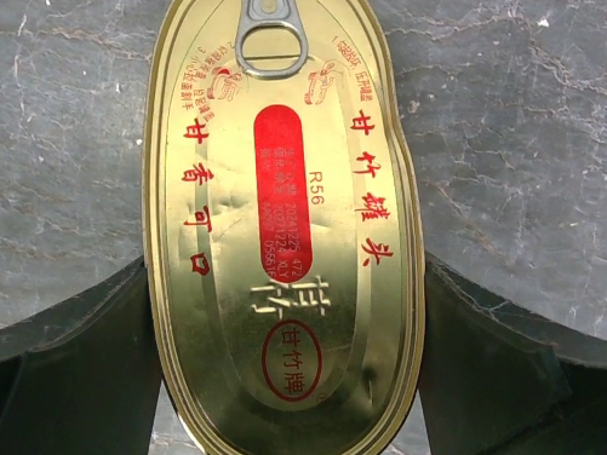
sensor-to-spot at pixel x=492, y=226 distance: 0.197 meters
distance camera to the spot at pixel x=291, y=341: 0.119 meters
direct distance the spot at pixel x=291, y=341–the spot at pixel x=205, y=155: 0.055 meters
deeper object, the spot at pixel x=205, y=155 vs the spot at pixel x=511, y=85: the spot at pixel x=511, y=85
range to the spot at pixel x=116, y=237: 0.194 meters
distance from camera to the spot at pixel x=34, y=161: 0.187 meters
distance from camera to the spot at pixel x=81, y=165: 0.188 meters
